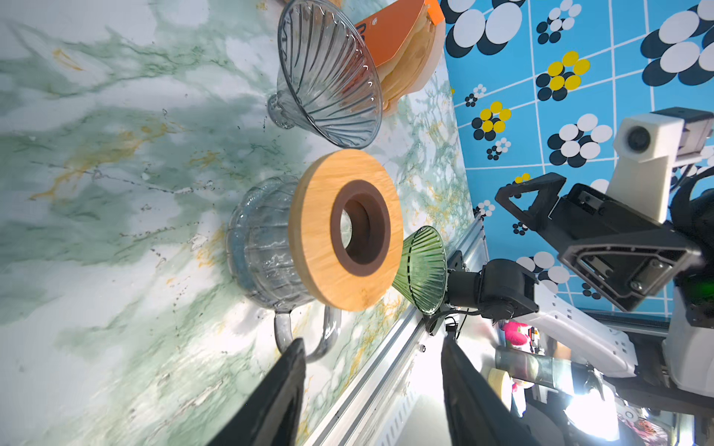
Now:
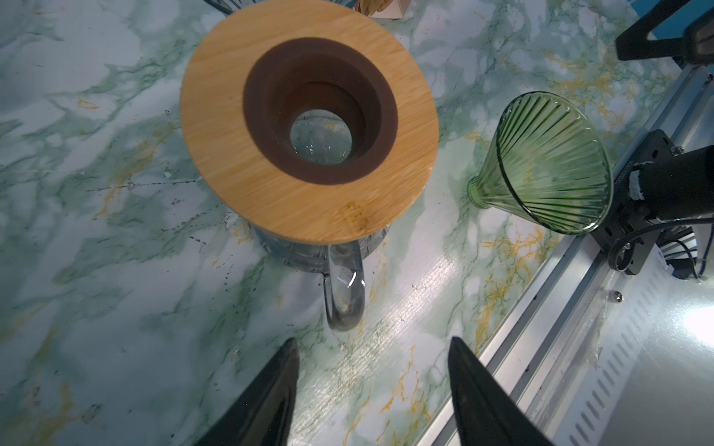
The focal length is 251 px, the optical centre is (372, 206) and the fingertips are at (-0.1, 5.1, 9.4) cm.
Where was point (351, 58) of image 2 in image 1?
[379, 199]
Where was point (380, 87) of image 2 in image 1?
[386, 221]
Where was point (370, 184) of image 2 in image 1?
[373, 279]
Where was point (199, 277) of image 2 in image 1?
[148, 293]
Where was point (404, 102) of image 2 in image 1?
[393, 232]
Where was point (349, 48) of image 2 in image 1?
[379, 193]
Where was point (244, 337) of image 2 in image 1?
[178, 361]
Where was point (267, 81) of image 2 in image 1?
[342, 203]
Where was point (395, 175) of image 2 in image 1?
[382, 275]
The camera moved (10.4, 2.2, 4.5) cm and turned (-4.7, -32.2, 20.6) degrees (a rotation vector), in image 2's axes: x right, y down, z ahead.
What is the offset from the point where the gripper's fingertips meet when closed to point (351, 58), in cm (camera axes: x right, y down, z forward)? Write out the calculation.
Match in image 1: (379, 199)
Lens distortion: small
With the camera's turn undone = (379, 199) rotated by (4.7, 32.2, -20.6) degrees = (529, 143)
Disparity in x = 529 - 351 = 178 px
Pixels from centre = 529 - 372 = 157 px
Depth = (focal length · move right - pixels from centre · move ahead) / disparity = (251 · 10.4 - 157 · 4.5) / 178 = (2610.4 - 706.5) / 178 = 1903.9 / 178 = 10.7 cm
Right of the camera ≈ -0.9 cm
Down from the camera ≈ -5.9 cm
From the fingertips = (right, down, depth) - fingertips = (-0.9, -5.9, 10.7) - (-0.1, 5.1, 9.4) = (-0.8, -11.0, 1.3) cm
Between the fingers? no
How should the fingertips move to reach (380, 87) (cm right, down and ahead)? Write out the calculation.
Match in image 1: (386, 221)
Lens distortion: small
With the camera's turn undone = (386, 221) rotated by (4.7, 32.2, -20.6) degrees = (548, 164)
Disparity in x = 548 - 380 = 168 px
Pixels from centre = 548 - 372 = 176 px
Depth = (focal length · move right - pixels from centre · move ahead) / disparity = (251 · 10.4 - 176 · 4.5) / 168 = (2610.4 - 792) / 168 = 1818.4 / 168 = 10.8 cm
Right of the camera ≈ 0.3 cm
Down from the camera ≈ -4.8 cm
From the fingertips = (right, down, depth) - fingertips = (0.3, -4.8, 10.8) - (-0.1, 5.1, 9.4) = (0.4, -9.9, 1.4) cm
Between the fingers? no
